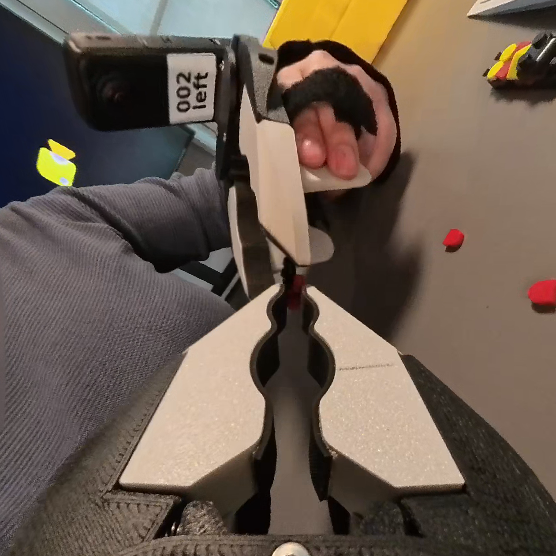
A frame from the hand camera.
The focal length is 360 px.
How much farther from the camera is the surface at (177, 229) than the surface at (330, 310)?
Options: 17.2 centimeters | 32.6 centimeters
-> 32.6 centimeters
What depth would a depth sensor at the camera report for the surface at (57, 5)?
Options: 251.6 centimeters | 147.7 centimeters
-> 251.6 centimeters
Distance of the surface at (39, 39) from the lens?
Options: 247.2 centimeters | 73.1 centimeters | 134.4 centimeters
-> 134.4 centimeters
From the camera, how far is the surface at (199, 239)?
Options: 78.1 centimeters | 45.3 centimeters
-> 45.3 centimeters
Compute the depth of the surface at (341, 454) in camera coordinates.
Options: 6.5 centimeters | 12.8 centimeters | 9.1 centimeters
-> 6.5 centimeters
